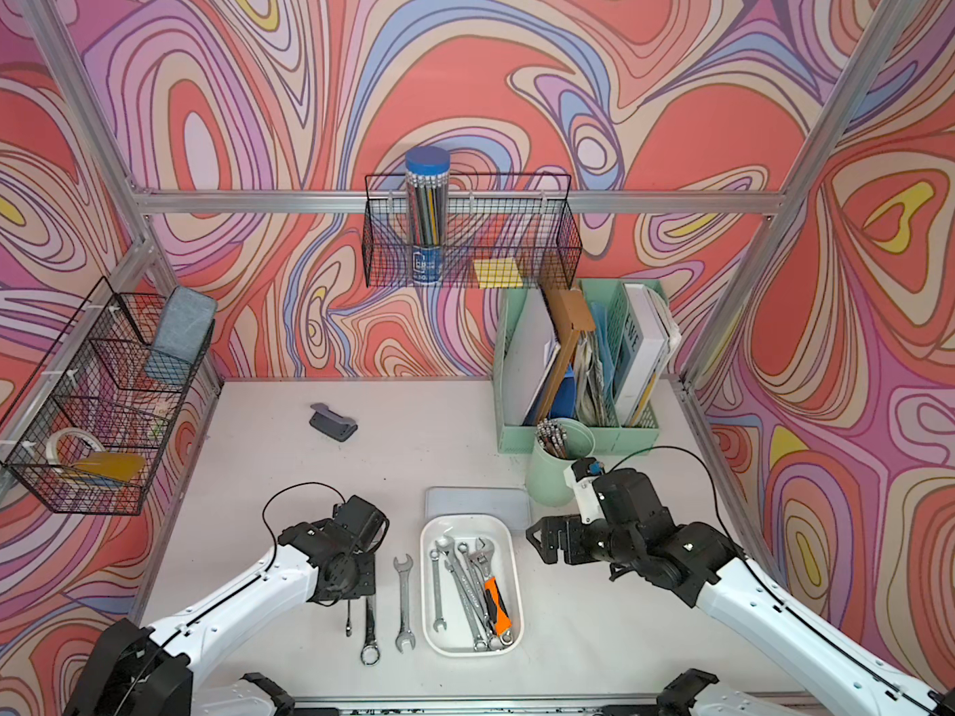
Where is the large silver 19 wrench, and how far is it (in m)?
(446, 546), 0.937 m
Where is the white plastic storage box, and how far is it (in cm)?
(506, 534), 89.2 cm
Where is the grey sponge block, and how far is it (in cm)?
(188, 316), 82.3 cm
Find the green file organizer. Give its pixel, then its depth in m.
(601, 352), 0.948 m
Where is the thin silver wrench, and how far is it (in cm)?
(434, 553), 93.0 cm
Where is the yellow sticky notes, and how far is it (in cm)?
(503, 271), 92.7 cm
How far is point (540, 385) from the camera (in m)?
0.964
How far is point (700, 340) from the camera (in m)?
1.189
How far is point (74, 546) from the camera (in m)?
0.791
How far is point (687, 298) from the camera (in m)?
1.096
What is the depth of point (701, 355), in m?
1.184
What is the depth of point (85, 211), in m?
0.805
